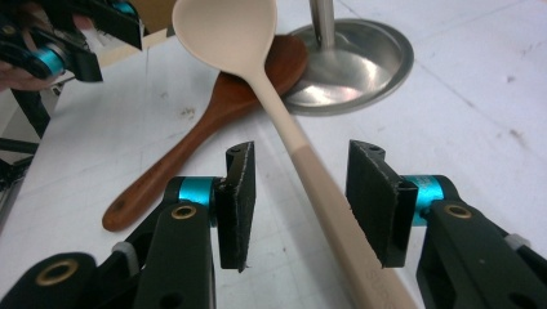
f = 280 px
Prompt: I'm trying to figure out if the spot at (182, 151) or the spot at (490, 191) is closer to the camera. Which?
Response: The spot at (490, 191) is the nearer one.

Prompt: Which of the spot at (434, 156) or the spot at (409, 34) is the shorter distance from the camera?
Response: It looks like the spot at (434, 156) is nearer.

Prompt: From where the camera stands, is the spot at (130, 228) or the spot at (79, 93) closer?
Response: The spot at (130, 228) is the nearer one.

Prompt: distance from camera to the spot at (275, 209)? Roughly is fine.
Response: The depth is 181 millimetres.

